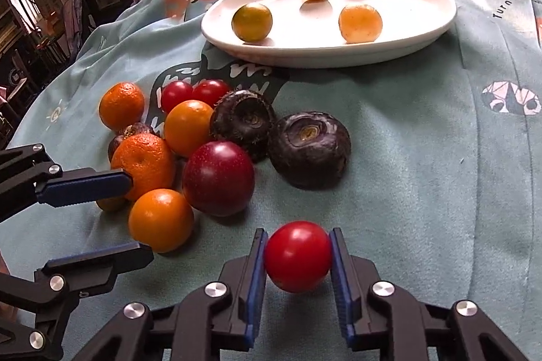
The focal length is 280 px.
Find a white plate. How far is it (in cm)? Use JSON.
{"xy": [418, 11], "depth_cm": 24.4}
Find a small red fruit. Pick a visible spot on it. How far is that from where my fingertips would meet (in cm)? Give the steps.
Where the fingertips would meet: at (303, 242), depth: about 12.9 cm
Small red fruit: at (297, 254), depth: about 10.2 cm
Ahead = object depth - fingertip depth = 10.2 - 12.9 = -2.7 cm
Right of the fingertips: about -0.2 cm
Down from the fingertips: about -0.3 cm
Distance = sqrt(ahead^2 + right^2 + down^2) = sqrt((-2.7)^2 + (-0.2)^2 + (-0.3)^2) = 2.7 cm
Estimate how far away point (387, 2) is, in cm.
27.1
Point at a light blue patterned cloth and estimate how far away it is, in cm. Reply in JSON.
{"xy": [503, 180], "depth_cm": 12.6}
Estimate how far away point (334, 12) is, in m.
0.264
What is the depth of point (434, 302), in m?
0.095
